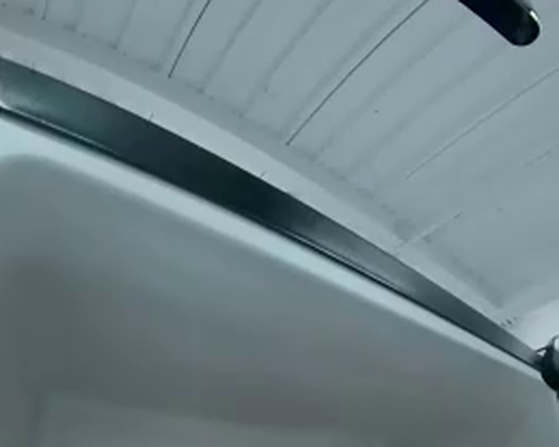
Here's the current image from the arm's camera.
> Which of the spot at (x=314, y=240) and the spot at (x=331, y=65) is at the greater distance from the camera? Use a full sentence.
Of the spot at (x=314, y=240) and the spot at (x=331, y=65), the one sitting further away is the spot at (x=331, y=65).
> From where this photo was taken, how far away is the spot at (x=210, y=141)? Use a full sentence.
As far as I can tell, the spot at (x=210, y=141) is 1.67 metres from the camera.
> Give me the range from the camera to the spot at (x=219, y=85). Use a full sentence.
The camera sees the spot at (x=219, y=85) at a depth of 1.65 metres.
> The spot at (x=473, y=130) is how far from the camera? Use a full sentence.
From where the picture was taken, the spot at (x=473, y=130) is about 1.65 metres away.
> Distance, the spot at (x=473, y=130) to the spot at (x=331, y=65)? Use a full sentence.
A straight line from the spot at (x=473, y=130) to the spot at (x=331, y=65) would be 0.84 metres long.
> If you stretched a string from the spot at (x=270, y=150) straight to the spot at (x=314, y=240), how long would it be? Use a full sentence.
Measured point to point, the spot at (x=270, y=150) and the spot at (x=314, y=240) are 1.68 metres apart.
